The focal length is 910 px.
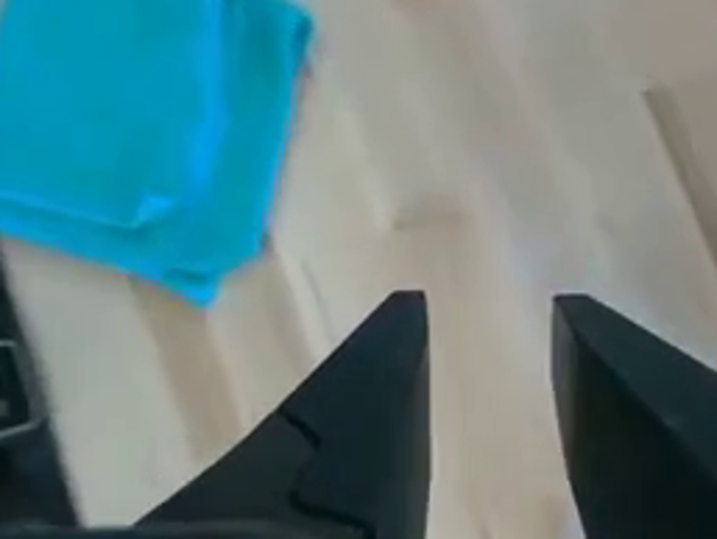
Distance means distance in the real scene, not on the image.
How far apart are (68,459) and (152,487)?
0.155 ft

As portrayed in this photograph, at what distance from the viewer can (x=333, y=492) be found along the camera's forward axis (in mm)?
64

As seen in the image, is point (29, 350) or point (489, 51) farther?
point (29, 350)

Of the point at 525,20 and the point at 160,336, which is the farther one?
the point at 160,336

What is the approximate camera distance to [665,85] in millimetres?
367

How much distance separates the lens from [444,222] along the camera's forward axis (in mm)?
399

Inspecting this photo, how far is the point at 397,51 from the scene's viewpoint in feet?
1.33

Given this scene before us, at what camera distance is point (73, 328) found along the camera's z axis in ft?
1.52

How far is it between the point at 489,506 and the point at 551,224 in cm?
12.3

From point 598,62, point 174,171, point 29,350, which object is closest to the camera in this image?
point 598,62

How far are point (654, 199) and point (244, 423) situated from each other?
0.21 metres

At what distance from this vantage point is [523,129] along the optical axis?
1.268 feet

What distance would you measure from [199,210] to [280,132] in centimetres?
5.2

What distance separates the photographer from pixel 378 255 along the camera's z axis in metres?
0.41

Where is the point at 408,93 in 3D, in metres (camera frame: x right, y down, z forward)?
(0.023, -0.079, 0.403)

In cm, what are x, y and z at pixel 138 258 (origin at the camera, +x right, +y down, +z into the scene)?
(-10.2, -0.6, 43.4)

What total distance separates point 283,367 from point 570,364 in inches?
13.04

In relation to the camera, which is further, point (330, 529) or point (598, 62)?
point (598, 62)

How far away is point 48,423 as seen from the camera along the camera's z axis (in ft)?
1.53

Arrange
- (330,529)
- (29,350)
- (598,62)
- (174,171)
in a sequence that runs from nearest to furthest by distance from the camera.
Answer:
(330,529), (598,62), (174,171), (29,350)

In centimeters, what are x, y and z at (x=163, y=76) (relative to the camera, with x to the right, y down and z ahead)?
(-9.0, -9.0, 42.3)

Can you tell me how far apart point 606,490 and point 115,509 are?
404mm

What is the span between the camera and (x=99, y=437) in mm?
459
